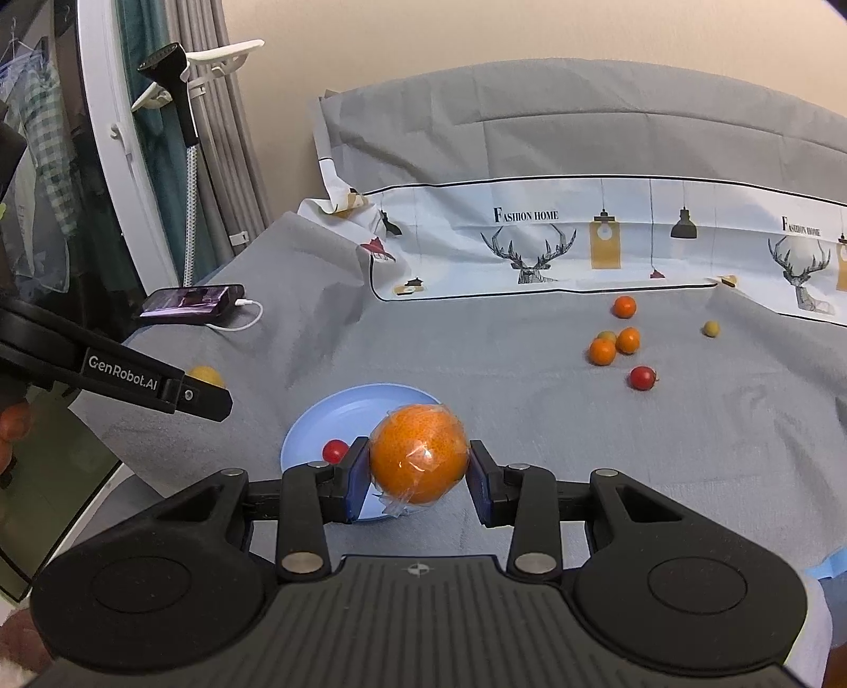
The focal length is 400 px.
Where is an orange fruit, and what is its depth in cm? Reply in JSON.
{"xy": [419, 447], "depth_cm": 12.4}
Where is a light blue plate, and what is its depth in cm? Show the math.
Pixel: (348, 414)
Opposite edges: (281, 448), (410, 387)
Size in pixels = √((410 - 281)² + (448 - 387)²) = 143 px
True size ≈ 17.4 cm
Distance from the camera = focal length × true size / size in pixels = 400 × 17.4 / 143 = 48.7 cm
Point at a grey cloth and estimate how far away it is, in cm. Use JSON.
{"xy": [739, 428], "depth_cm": 36.8}
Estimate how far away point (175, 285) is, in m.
1.024
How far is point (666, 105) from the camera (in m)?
0.530
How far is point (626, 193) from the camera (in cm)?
63.3
